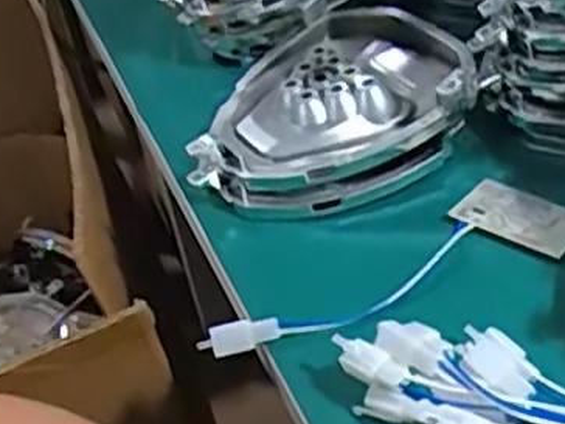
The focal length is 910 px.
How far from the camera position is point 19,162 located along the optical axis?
3.439 feet

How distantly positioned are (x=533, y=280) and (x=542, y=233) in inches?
1.33

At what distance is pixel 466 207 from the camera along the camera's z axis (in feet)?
1.475

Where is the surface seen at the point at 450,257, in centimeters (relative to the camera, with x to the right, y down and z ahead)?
(8.0, 2.1, 42.6)

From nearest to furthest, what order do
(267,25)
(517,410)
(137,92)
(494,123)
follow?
1. (517,410)
2. (494,123)
3. (267,25)
4. (137,92)

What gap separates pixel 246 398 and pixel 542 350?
916 mm

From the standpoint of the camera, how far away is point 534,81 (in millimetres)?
471

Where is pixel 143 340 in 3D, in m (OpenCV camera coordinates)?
(-0.066, 0.062, 0.440)

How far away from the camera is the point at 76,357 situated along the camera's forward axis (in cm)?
43.4

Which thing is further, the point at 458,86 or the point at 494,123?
the point at 494,123

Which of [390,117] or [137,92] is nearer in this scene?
[390,117]

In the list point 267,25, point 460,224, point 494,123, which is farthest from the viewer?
point 267,25

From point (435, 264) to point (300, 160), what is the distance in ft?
0.298

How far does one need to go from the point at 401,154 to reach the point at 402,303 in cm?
8.5

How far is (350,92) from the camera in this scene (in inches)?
18.56

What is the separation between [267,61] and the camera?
1.770ft

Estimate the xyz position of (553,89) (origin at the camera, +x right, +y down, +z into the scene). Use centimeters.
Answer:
(14.2, -6.4, 46.7)

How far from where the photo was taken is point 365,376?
0.357m

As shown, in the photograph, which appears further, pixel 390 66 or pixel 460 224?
pixel 390 66

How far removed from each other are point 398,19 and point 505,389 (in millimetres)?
256

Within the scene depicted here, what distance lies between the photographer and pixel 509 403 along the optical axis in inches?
12.81

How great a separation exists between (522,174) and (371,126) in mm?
84

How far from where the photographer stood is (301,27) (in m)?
0.557
